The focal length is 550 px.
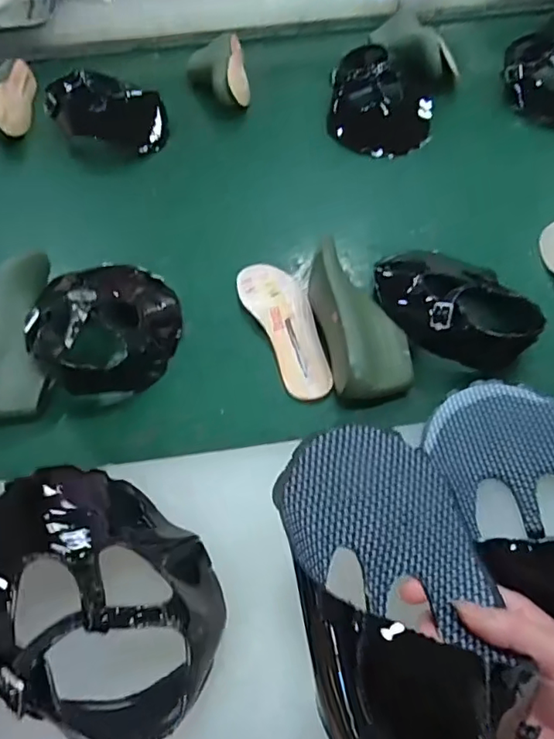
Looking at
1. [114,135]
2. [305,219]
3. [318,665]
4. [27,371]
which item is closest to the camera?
[318,665]

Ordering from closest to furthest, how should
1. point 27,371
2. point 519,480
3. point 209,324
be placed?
point 519,480
point 27,371
point 209,324

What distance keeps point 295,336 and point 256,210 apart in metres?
0.41

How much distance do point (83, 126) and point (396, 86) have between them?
451mm

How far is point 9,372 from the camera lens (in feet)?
1.68

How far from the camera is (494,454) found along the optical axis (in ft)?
1.43

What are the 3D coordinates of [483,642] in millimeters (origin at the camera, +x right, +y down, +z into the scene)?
(113, 149, 300)

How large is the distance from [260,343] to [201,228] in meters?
0.41

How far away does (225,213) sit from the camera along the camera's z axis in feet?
2.98

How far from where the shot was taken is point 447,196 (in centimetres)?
81.4

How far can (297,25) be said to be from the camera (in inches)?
38.86

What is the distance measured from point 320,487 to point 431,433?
0.556 feet

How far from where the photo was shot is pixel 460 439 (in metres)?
0.44

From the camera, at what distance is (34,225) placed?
77.0 cm

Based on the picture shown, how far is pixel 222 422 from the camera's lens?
0.52 m

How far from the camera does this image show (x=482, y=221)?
75.5 cm

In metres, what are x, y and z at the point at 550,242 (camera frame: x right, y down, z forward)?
(0.316, -0.147, 0.635)

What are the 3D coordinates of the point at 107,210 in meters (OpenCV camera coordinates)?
(-0.257, -0.242, 0.836)

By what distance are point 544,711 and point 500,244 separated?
53.5 cm

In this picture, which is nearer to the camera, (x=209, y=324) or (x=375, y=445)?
(x=375, y=445)

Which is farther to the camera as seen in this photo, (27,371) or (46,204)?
(46,204)

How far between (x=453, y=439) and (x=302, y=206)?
0.58 metres

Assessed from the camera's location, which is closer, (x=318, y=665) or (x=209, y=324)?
(x=318, y=665)
